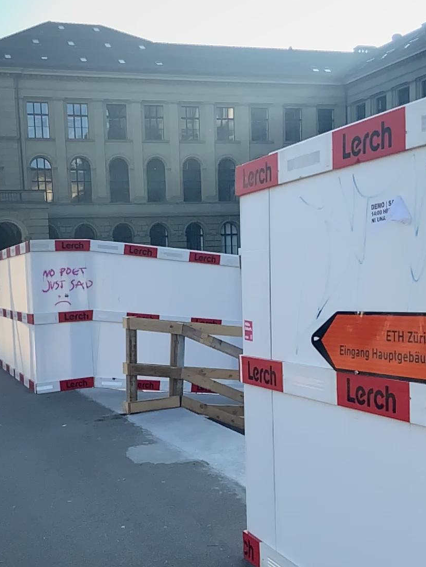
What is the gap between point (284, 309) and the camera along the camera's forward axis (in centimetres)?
388

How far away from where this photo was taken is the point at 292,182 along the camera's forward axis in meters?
3.78

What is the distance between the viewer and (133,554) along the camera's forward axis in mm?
4490

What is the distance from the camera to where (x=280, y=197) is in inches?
152

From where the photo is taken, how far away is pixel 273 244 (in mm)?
3979

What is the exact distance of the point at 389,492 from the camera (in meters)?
3.09

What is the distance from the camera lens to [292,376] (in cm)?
381

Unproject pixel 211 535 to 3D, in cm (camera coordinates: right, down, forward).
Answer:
(-1, 151, 484)

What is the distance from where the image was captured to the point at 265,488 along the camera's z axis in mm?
4138

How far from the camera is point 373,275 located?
10.5 feet
